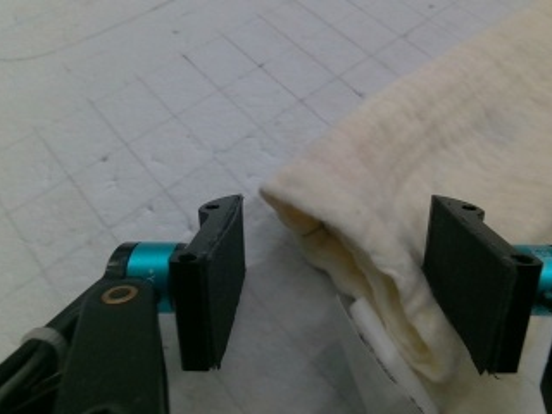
From the camera's viewpoint, the closer of the surface at (514,397) and the cream cloth at (489,164) is the surface at (514,397).
From the camera's viewpoint, the closer of the surface at (37,321) and the surface at (520,292) is the surface at (520,292).
From the camera's viewpoint, the closer of the surface at (42,209) and the surface at (245,83) is the surface at (42,209).
From the camera's viewpoint, the closer of the surface at (539,31) and the surface at (352,163) is the surface at (352,163).
